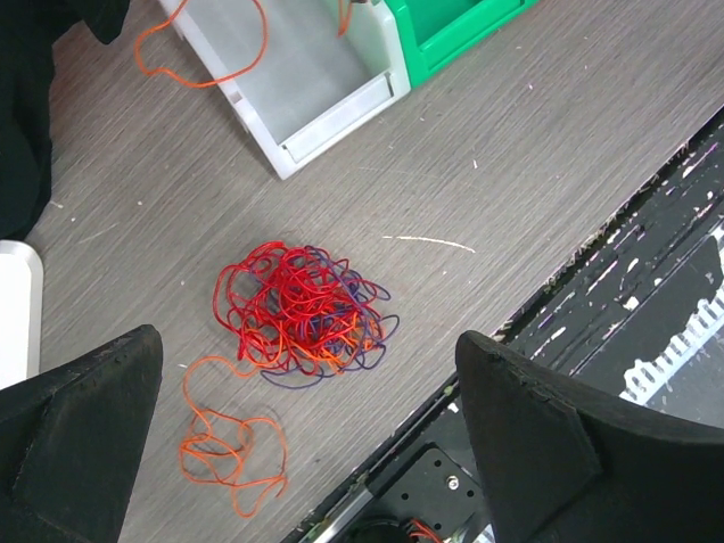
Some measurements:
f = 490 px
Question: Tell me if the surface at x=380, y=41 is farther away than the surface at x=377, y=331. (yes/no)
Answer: No

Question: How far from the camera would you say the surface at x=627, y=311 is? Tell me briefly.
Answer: Approximately 44.5 cm.

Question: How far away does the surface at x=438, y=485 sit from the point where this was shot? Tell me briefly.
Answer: About 42.8 cm.

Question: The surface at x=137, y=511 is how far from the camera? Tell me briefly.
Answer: 40.1 cm or so.

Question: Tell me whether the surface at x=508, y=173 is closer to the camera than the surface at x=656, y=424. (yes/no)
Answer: No

